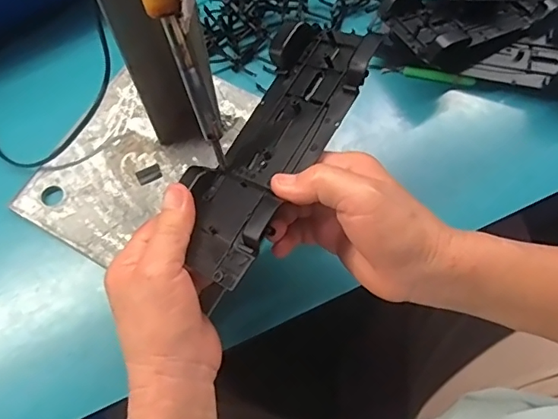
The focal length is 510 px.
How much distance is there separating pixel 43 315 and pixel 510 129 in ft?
1.371

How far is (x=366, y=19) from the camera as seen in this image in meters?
0.480

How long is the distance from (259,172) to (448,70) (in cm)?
23.3

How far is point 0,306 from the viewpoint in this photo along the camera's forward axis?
1.288ft

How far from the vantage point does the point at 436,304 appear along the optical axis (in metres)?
0.316

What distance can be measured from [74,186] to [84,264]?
0.069 meters

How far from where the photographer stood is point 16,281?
1.315ft

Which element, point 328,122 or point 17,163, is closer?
point 328,122

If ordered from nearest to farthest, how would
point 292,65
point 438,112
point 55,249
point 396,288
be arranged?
1. point 396,288
2. point 292,65
3. point 55,249
4. point 438,112

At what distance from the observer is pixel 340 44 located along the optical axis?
355 mm

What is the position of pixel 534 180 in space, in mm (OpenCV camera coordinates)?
(216, -25, 433)

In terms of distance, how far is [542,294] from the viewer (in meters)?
0.302

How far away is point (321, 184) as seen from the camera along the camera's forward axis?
0.291 m

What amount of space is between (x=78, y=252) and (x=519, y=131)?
388mm

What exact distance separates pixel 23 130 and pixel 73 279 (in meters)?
0.154

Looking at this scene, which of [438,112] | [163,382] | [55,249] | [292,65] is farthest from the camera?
[438,112]

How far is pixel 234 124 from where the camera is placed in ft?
1.465

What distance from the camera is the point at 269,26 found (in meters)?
0.476

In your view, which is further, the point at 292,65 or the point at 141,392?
the point at 292,65

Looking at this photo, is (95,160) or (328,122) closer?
(328,122)

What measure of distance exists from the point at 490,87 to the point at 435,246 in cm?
23.0

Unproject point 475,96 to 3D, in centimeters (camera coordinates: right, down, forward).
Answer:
(17.6, -10.1, 45.5)

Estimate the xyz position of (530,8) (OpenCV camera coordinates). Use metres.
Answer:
(0.232, -0.185, 0.469)
